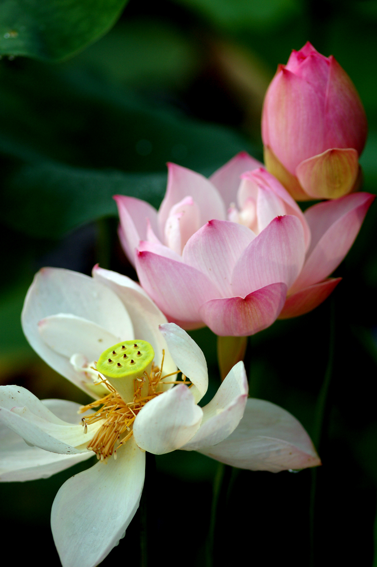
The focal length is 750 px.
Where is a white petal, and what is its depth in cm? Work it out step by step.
Pixel: (73, 303)
Opposite edges: (22, 312), (126, 310)
Size in the image = sqrt((126 - 22)^2 + (312 - 310)^2) = 104 px
Real size ≈ 6.5 cm
Depth = focal length * real size / size in the image = 750 * 6.5 / 104 = 46.9 cm
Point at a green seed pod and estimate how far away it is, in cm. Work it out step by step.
Pixel: (126, 365)
Opposite edges: (111, 385), (144, 341)
Size in the image = sqrt((144 - 111)^2 + (385 - 341)^2) = 55 px
Real size ≈ 3.1 cm
Depth = focal length * real size / size in the image = 750 * 3.1 / 55 = 42.3 cm
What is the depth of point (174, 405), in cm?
37.0
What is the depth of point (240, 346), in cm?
45.9
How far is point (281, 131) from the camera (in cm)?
46.8
